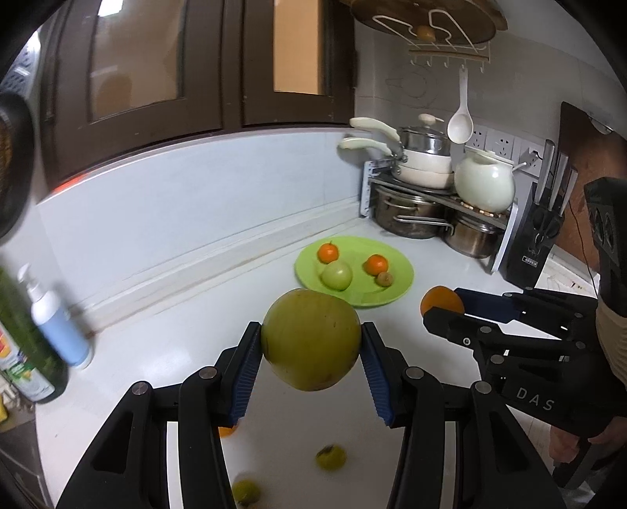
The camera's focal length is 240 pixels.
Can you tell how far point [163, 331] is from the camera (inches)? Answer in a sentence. The estimated depth of point [163, 331] from the camera is 12.6 inches.
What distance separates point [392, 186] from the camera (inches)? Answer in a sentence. The z-distance from the camera to point [392, 186] is 21.6 inches.
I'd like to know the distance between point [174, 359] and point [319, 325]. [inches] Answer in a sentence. In the real scene, point [174, 359] and point [319, 325] are separated by 11.4 inches, point to point.
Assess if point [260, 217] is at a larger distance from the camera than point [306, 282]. yes
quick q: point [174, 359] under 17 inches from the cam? yes
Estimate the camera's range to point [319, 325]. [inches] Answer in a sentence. The camera is separated from point [319, 325] by 3.8 inches.
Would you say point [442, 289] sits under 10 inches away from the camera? yes
